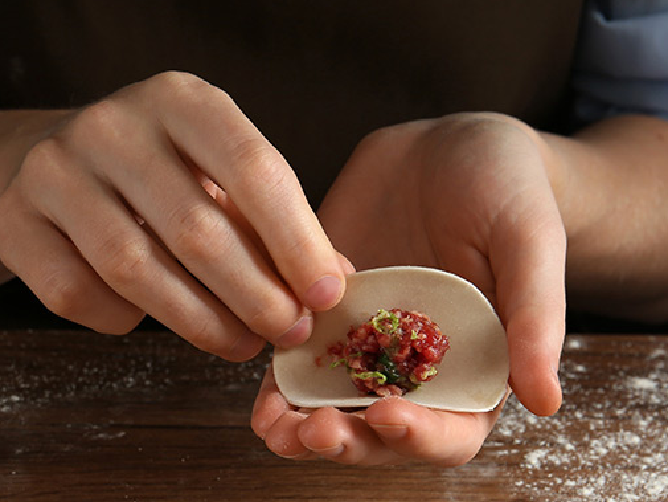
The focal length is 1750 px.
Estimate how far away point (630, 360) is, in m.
0.847
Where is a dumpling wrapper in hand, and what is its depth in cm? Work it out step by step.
Pixel: (408, 293)
Endpoints: (274, 354), (504, 335)
Size in the image = √((504 − 274)² + (354 − 335)²) = 231 px
Physical size ≈ 8.9 cm
Distance from the camera = focal length × physical size / size in the image = 1750 × 8.9 / 231 = 67.4 cm
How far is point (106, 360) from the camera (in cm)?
84.9
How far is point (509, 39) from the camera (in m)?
0.912
